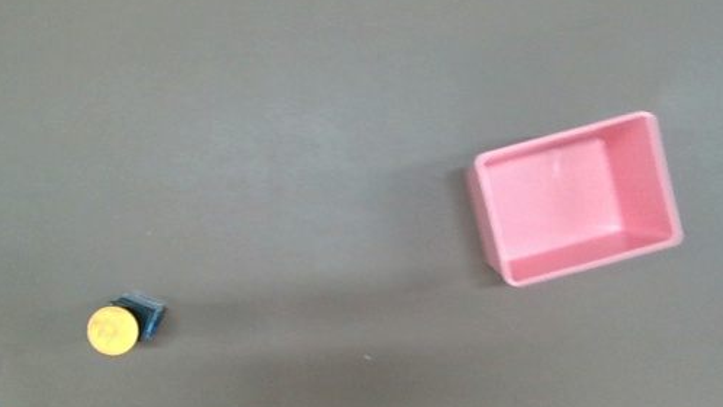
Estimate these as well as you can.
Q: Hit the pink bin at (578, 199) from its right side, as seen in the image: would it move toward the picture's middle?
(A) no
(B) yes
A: B
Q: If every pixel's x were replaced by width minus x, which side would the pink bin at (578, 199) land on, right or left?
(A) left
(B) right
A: A
